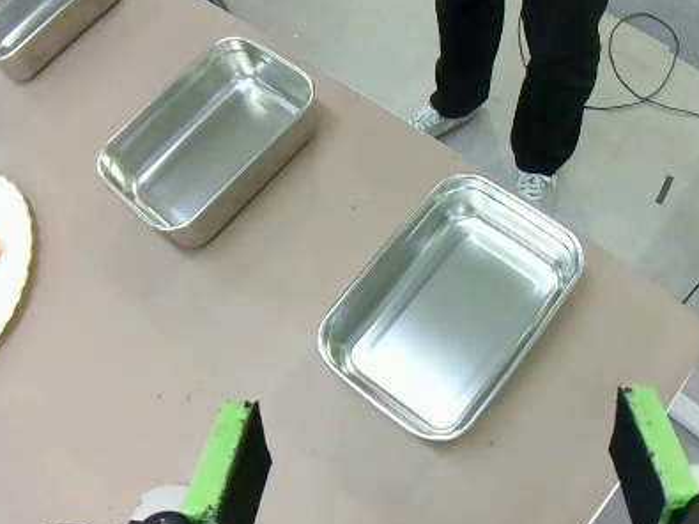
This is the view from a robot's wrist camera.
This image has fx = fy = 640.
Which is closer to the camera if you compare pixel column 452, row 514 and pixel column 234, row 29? pixel column 452, row 514
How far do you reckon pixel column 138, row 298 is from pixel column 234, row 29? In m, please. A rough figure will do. 0.30 m
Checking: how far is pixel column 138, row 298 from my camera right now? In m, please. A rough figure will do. 0.54 m
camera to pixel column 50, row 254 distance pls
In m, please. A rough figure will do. 0.57 m
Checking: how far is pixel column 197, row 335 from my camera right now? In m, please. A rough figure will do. 0.52 m
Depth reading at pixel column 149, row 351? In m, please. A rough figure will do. 0.52 m
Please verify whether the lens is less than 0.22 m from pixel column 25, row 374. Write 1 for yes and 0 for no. 0
